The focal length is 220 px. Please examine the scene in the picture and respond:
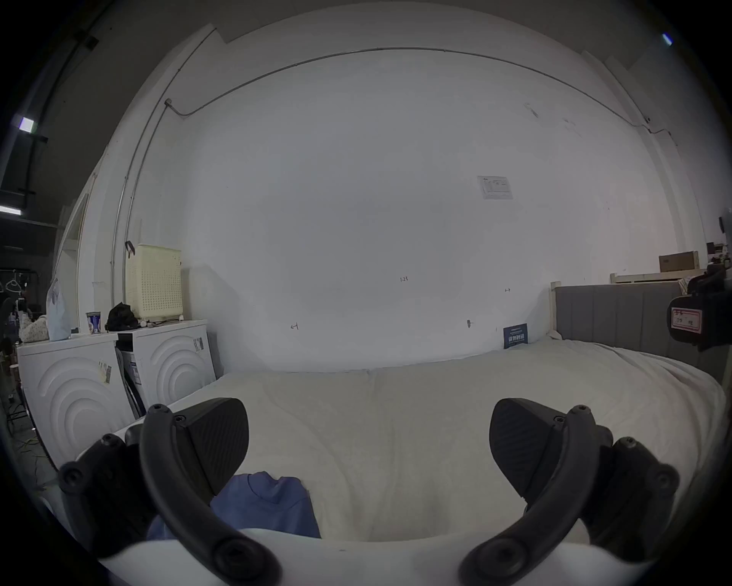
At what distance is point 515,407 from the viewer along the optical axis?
6.4cm

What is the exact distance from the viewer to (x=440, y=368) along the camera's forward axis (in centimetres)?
96.2

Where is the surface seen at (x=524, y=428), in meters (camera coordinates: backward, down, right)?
(-0.054, 0.048, 0.057)

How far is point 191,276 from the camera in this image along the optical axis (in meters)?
1.278

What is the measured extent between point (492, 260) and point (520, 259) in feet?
0.691

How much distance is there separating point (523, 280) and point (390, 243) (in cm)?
83.7

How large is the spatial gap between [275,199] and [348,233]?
1.799 feet

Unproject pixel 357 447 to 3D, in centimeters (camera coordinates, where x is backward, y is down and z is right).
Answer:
(-46.4, 39.1, -2.4)

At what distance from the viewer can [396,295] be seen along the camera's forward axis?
1.154 m

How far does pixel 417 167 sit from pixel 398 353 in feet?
3.589

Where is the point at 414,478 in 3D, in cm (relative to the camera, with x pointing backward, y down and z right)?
(-33.5, 38.1, 9.9)

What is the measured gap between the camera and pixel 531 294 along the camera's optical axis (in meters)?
1.083

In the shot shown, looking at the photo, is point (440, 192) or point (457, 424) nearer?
point (457, 424)

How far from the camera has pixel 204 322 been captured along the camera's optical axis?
1113mm

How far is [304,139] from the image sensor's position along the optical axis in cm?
120.0

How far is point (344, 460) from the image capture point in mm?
413

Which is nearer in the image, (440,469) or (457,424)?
(440,469)

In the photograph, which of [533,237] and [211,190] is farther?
[211,190]

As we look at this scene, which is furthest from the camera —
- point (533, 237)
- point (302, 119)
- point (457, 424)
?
point (302, 119)

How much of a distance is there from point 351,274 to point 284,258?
41.1 cm

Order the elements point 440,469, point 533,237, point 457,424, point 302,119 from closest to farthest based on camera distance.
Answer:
point 440,469
point 457,424
point 533,237
point 302,119

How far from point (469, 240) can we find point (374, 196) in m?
0.597

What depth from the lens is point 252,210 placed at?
123.1 centimetres
